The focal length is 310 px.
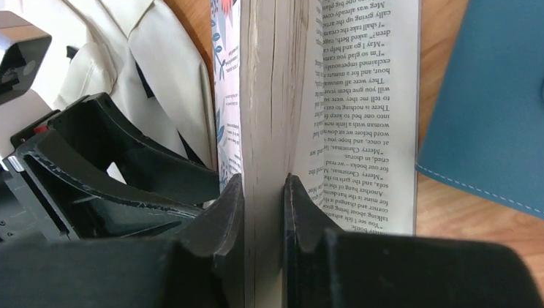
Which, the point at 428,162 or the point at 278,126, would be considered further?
the point at 428,162

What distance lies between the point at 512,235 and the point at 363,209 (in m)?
0.073

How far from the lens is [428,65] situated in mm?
161

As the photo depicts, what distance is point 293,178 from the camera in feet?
0.434

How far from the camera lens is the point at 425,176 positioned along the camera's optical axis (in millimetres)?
172

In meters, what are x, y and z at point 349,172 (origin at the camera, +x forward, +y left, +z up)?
(0.199, -0.049, -0.011)

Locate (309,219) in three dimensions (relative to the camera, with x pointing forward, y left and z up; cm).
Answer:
(9.1, -1.1, -1.9)

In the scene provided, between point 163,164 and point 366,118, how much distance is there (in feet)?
0.476

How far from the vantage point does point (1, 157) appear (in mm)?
158

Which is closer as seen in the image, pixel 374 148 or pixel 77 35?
pixel 374 148

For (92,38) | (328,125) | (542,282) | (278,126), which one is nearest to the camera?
(278,126)

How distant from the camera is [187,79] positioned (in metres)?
0.245

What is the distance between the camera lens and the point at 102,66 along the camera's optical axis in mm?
269

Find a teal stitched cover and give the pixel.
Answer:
(513,96)

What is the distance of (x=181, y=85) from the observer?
0.807ft

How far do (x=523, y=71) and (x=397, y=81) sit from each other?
0.186 feet

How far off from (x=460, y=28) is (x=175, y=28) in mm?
201

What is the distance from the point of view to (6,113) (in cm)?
16.8
